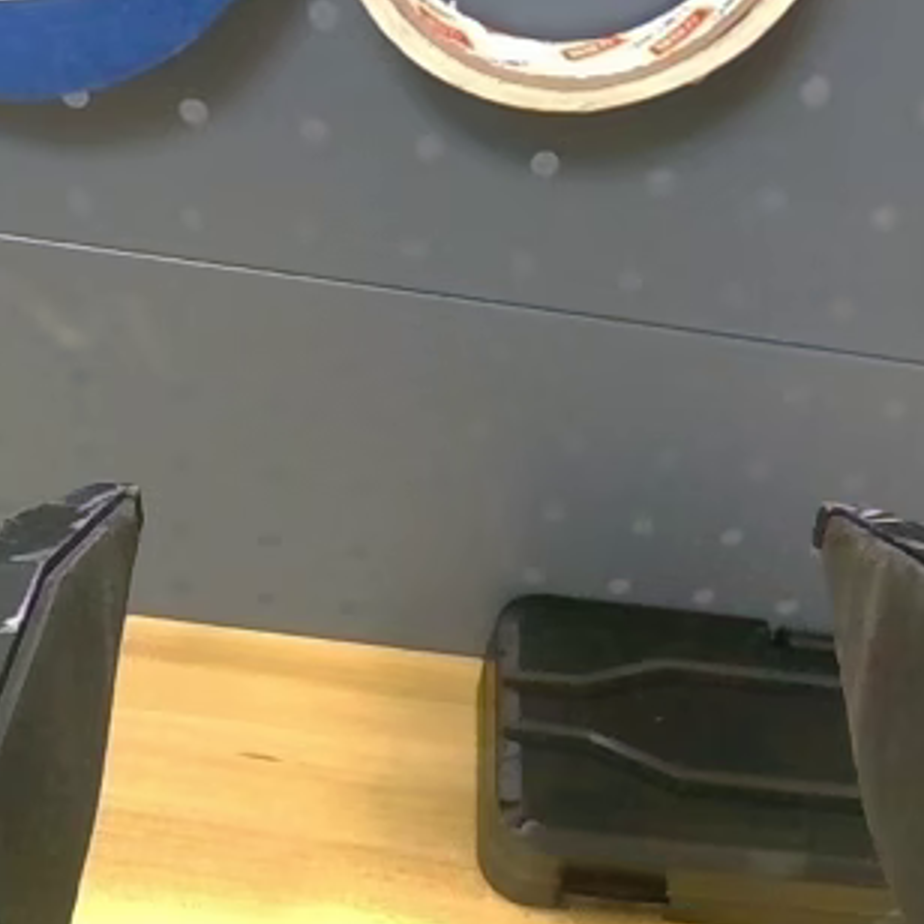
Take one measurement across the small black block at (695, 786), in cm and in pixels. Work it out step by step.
True span ≈ 8.3 cm
Edge pixels: (682, 918), (714, 616)
Span in pixels = √((714 - 682)² + (918 - 616)²) = 304 px
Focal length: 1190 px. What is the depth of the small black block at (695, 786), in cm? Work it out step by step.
Depth = focal length · true span / span in pixels = 1190 · 8.3 / 304 = 32.5 cm
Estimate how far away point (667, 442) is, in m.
0.297
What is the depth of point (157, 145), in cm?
25.1
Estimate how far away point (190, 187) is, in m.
0.257
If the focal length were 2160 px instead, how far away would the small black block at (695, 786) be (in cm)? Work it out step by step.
Depth = focal length · true span / span in pixels = 2160 · 8.3 / 304 = 59.0 cm
